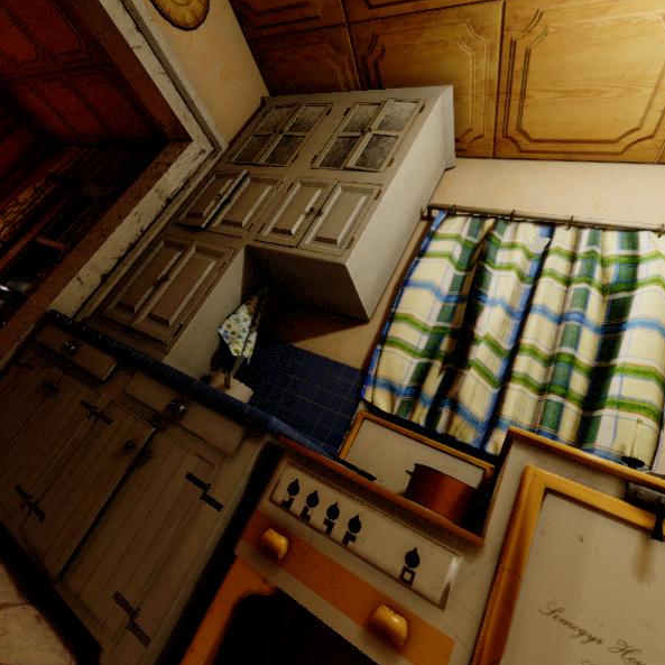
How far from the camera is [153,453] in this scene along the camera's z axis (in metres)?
1.23

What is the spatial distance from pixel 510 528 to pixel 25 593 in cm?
146

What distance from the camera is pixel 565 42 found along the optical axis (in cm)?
168

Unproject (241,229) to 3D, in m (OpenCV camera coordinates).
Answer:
(-0.50, -0.57, 1.97)

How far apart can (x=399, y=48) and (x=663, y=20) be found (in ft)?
3.86

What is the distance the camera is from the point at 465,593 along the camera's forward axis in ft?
2.69

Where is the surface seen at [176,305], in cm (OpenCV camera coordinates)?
(-78, -14, 179)

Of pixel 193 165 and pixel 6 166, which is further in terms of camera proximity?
pixel 6 166

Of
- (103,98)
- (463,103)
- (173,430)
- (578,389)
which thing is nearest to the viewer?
(173,430)

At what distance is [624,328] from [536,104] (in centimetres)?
132

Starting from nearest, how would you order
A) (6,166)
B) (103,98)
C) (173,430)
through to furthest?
(173,430), (103,98), (6,166)

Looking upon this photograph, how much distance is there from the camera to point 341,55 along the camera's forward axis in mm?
2212

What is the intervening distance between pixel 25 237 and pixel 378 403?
4.32 metres

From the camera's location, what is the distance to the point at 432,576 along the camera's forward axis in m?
0.84

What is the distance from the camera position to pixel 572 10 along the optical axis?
158 centimetres

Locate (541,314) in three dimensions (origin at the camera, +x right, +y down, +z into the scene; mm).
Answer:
(956, -83, 1644)

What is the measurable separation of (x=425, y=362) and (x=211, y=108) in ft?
6.93

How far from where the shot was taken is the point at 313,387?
189 cm

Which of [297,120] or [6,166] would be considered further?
[6,166]

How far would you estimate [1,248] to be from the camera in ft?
13.0

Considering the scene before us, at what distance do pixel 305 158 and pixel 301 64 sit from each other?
81cm

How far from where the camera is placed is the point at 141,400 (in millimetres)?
1357

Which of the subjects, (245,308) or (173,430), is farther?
(245,308)
